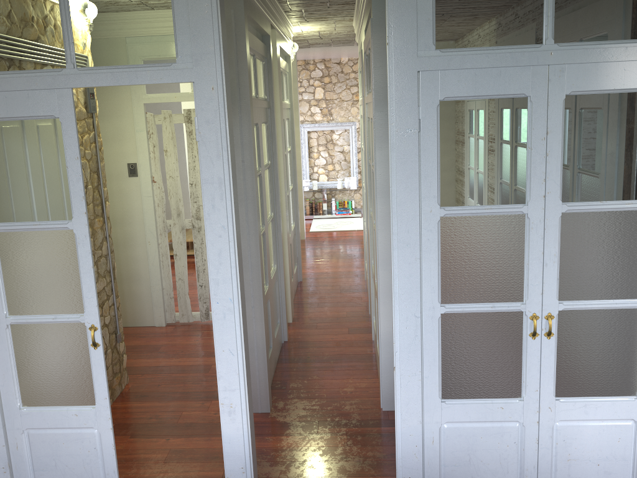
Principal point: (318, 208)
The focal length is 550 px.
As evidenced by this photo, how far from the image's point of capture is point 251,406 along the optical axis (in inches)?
102

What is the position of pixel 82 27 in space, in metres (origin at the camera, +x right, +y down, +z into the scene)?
(-0.97, -0.74, 2.27)

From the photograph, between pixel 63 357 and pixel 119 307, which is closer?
pixel 63 357

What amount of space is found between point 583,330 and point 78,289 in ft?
7.35

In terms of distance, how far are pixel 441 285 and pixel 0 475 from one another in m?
2.27

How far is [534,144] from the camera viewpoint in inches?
88.7

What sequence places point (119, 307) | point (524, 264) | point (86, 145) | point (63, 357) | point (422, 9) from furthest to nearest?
point (119, 307) → point (86, 145) → point (63, 357) → point (524, 264) → point (422, 9)

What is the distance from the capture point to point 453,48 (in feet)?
7.27

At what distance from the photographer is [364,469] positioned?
3170 mm

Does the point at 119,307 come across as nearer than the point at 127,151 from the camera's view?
Yes

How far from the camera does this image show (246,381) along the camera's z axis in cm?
252

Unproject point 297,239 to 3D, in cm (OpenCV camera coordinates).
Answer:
(-25, 38, 665)

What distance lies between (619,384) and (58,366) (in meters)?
2.53

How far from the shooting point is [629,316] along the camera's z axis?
2378 mm

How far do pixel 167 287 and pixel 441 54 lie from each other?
13.3ft

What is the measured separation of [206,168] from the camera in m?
2.32

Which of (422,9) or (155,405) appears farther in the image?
(155,405)

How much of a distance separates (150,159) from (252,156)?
208 cm

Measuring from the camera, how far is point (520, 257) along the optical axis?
235 centimetres

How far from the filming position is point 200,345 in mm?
4980

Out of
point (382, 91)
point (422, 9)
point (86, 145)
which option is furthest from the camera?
point (86, 145)

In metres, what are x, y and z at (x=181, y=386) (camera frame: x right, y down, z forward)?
(-1.06, 1.37, 4.25)

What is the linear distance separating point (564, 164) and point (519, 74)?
0.42 metres
